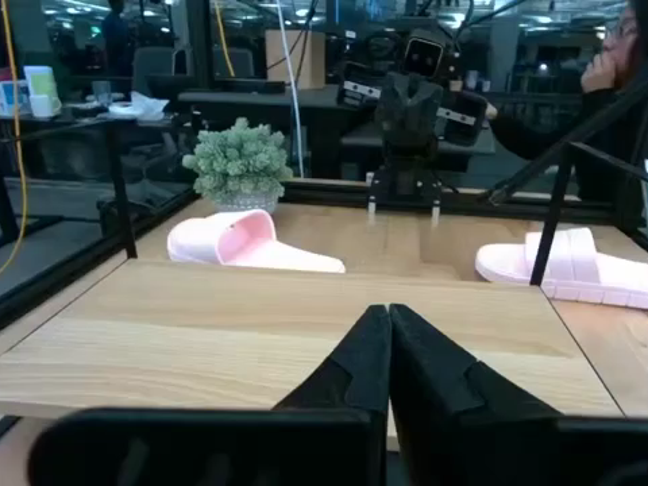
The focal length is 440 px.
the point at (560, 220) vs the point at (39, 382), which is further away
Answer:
point at (560, 220)
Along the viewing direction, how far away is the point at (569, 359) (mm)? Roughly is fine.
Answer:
321
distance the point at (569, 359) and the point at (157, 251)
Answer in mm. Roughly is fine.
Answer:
486
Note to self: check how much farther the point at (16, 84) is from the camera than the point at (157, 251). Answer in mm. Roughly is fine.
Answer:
1500
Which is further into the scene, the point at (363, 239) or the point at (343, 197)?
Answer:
point at (343, 197)
